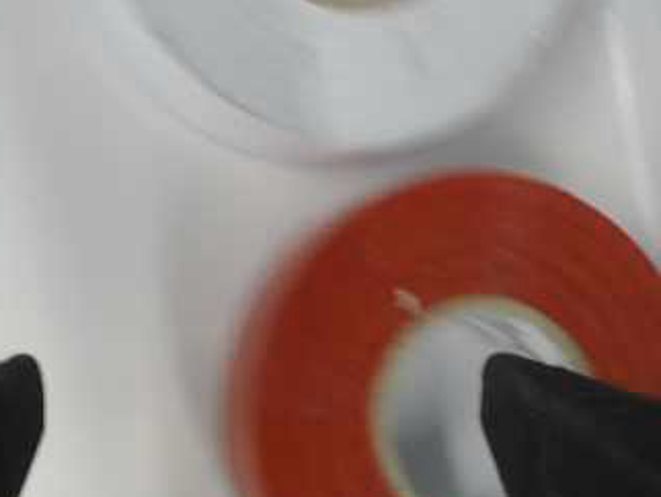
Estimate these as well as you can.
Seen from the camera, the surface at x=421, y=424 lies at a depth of 21.4 centimeters.
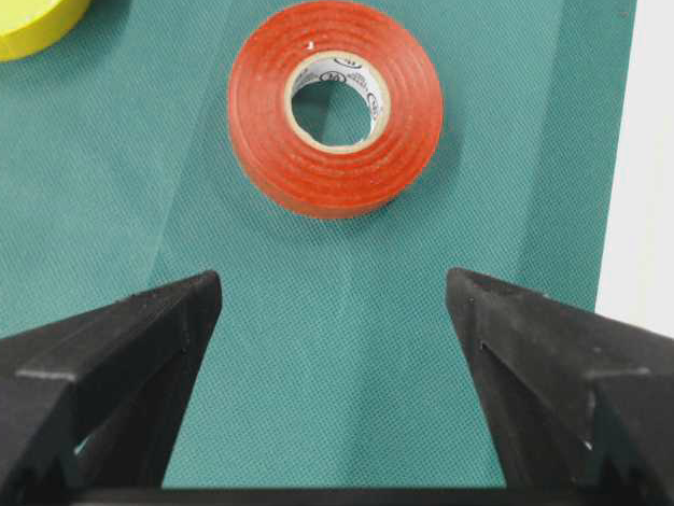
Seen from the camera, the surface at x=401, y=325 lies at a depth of 24.6 centimeters.
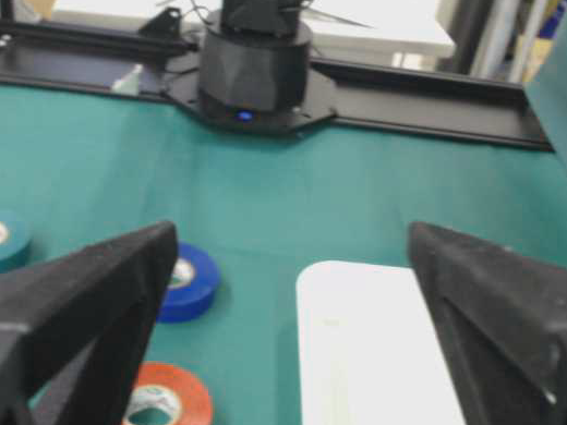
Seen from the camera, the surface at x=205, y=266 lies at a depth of 54.9 centimeters.
